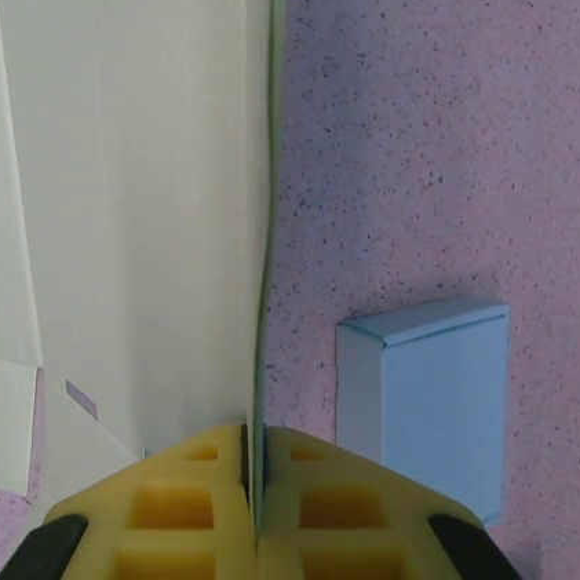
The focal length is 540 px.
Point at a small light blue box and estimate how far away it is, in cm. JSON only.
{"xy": [422, 369], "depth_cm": 31.6}
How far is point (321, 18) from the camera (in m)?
0.301
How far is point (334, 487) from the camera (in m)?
0.069
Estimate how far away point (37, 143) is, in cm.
17.2
